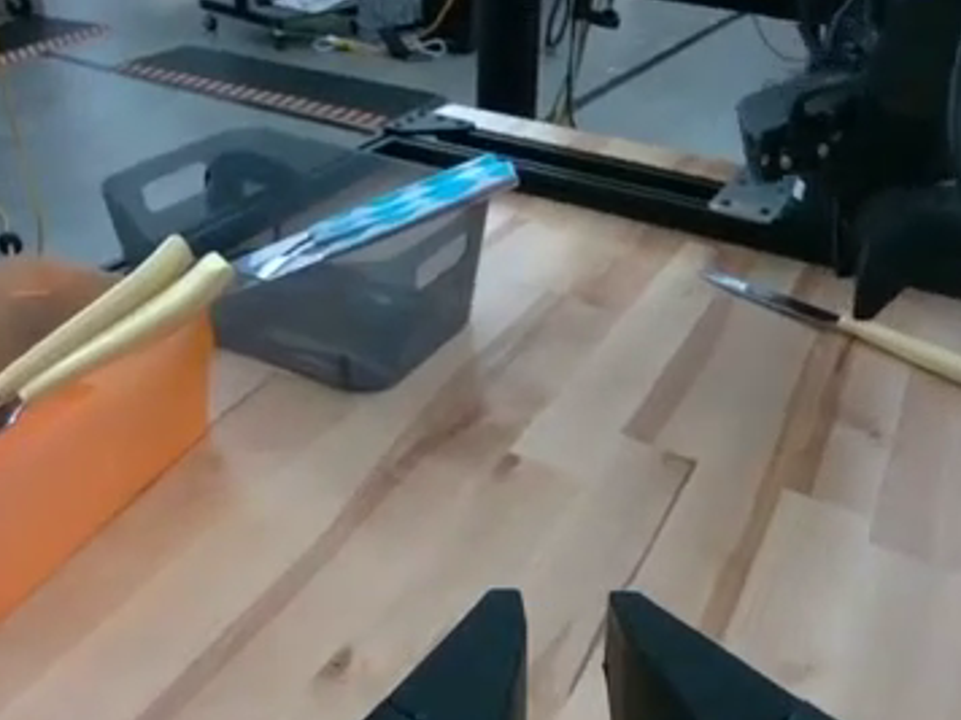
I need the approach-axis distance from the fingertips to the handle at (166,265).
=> Roughly 319 millimeters ahead of the tips.
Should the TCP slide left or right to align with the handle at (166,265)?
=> Left!
